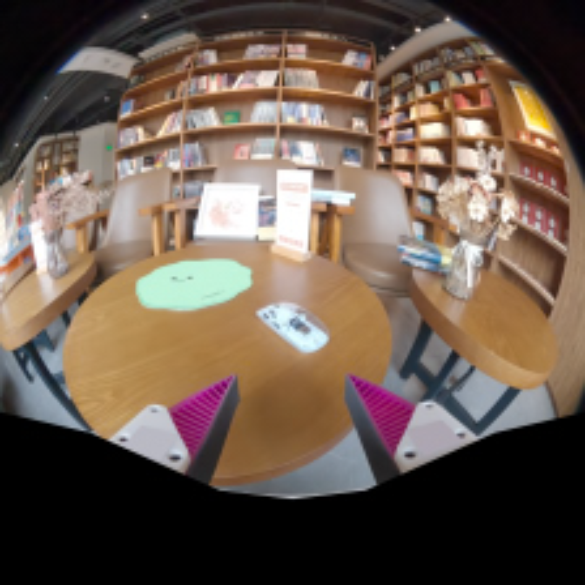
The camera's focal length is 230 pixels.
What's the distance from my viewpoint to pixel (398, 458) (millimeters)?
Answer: 61 mm
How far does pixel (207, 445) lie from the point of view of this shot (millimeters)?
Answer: 81 mm
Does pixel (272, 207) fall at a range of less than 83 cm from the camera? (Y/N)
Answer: N
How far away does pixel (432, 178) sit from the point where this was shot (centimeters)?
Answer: 223.4 cm
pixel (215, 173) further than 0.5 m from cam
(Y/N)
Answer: Y
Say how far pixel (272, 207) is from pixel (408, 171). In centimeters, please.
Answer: 301.2 cm
